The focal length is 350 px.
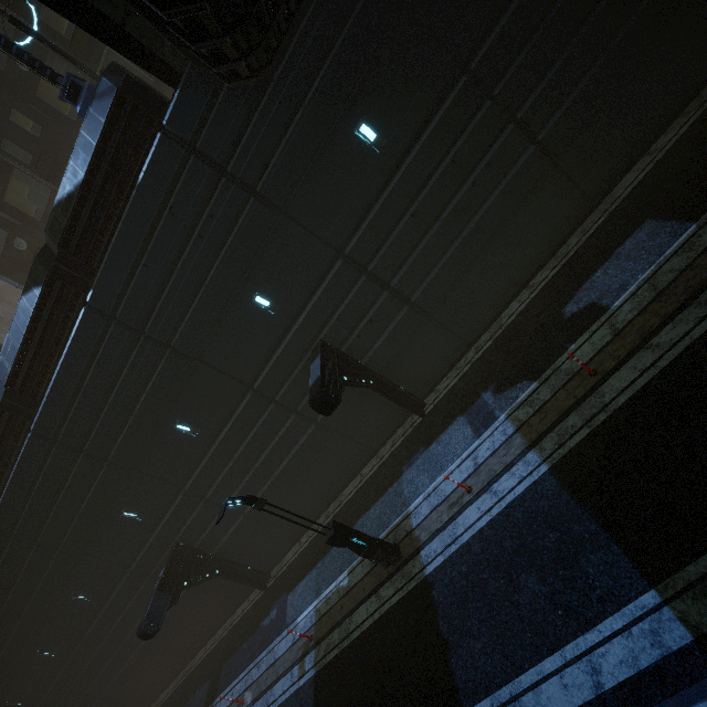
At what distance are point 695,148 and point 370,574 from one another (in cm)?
1545

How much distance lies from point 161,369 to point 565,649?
13.2 metres

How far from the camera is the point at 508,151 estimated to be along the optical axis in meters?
10.5

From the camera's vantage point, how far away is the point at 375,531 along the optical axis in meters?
12.5

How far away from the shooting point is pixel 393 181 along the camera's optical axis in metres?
10.6

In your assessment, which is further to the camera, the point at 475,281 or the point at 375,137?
the point at 475,281

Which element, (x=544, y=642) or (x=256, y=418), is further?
(x=256, y=418)

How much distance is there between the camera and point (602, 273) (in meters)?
9.90

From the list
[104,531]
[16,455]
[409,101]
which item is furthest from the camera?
[104,531]

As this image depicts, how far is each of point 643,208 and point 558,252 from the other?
2461mm

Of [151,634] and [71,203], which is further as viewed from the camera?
[151,634]

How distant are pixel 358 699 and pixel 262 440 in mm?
8414

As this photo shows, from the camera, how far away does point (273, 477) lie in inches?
598

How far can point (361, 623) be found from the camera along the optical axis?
10773mm

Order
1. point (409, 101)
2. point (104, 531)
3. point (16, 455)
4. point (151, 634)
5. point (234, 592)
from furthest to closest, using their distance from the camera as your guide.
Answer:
point (234, 592), point (104, 531), point (16, 455), point (151, 634), point (409, 101)

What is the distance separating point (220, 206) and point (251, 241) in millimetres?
1280

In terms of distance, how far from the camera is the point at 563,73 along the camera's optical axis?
9.77 metres

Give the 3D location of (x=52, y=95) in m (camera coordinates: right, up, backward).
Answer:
(-15.34, 13.15, -18.02)

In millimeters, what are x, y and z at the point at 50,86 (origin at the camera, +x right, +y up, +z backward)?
(-15307, 13466, -17844)

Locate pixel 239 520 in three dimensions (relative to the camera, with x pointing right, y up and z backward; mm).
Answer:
(-5215, -7634, -16125)

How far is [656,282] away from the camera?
8406mm

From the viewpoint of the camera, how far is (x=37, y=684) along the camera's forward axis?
67.9 feet

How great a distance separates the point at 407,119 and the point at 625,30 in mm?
6136
